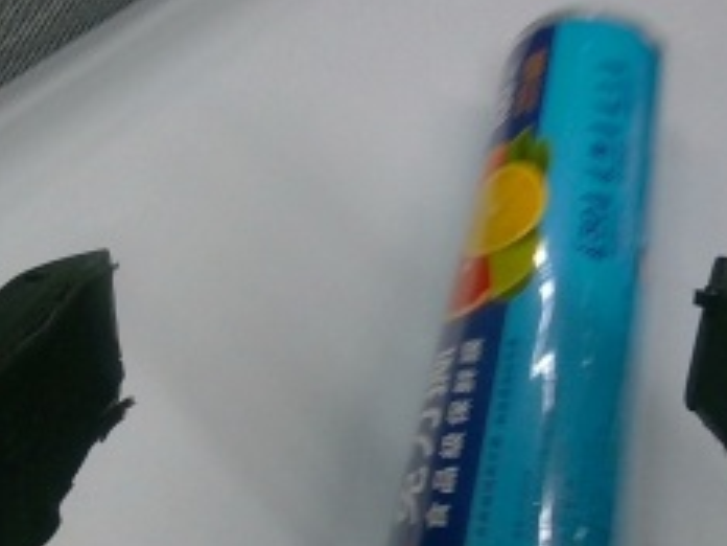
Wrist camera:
Taking depth into account, what's the distance between pixel (x=327, y=290) and pixel (x=496, y=359)?
A) 70 centimeters B) 35 centimeters C) 9 centimeters D) 17 centimeters
C
So is the roll at (x=524, y=353) further from the camera than 40 centimeters, would you say?
A) Yes B) No
B
Please determine how far apart the roll at (x=524, y=353) and pixel (x=643, y=491) are.
A) 29 centimeters B) 4 centimeters C) 8 centimeters D) 15 centimeters
C
Pixel (x=202, y=246): how much farther than pixel (x=487, y=440)?
A) 3 centimeters B) 16 centimeters C) 9 centimeters D) 5 centimeters
C
Pixel (x=643, y=491) is less than 44 centimeters from camera, true?
A) No B) Yes
B
